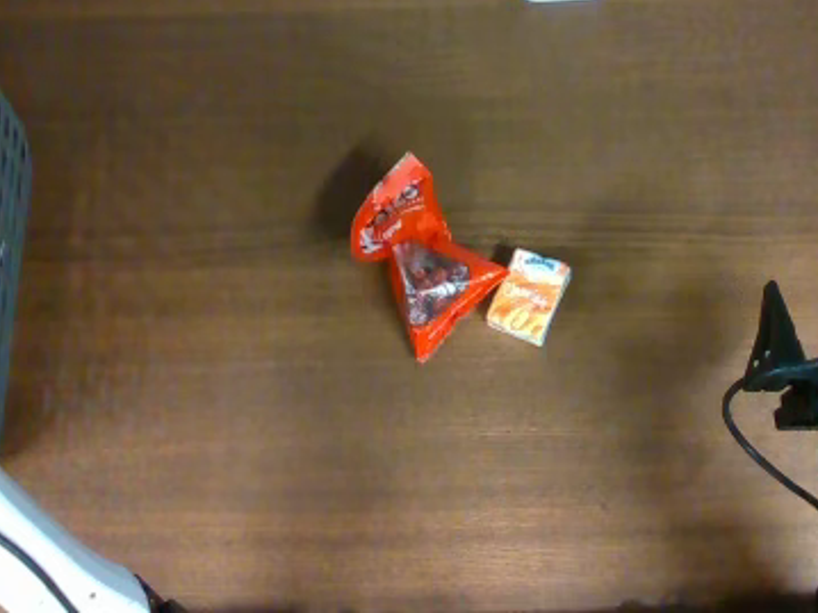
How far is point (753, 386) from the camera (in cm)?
74.2
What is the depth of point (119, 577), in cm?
69.2
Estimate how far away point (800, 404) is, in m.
0.704
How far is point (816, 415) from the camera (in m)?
0.720
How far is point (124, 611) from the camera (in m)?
0.664
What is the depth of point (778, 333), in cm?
71.7
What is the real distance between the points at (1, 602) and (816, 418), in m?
0.541
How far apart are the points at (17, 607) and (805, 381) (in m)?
0.522
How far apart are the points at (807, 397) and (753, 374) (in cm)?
5.3
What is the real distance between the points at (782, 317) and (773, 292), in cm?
2.6
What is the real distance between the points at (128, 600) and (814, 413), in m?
0.473
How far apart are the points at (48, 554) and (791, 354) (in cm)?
49.2
